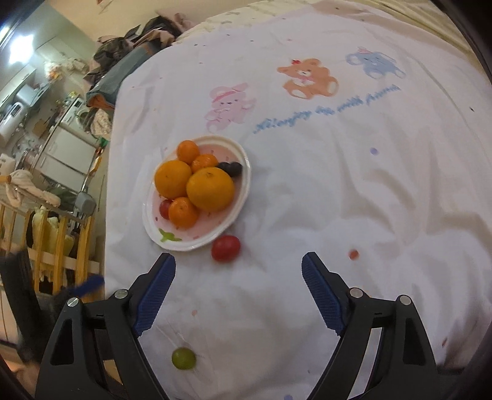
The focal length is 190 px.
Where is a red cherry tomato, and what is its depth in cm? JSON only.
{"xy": [225, 248], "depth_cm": 22.0}
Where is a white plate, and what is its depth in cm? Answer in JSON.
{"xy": [243, 197], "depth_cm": 23.4}
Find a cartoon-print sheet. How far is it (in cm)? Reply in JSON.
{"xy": [338, 191], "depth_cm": 19.8}
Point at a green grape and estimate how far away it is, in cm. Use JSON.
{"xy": [184, 358], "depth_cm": 16.9}
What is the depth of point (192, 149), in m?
0.291
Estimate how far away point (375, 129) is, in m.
0.193
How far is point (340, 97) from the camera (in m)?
0.236
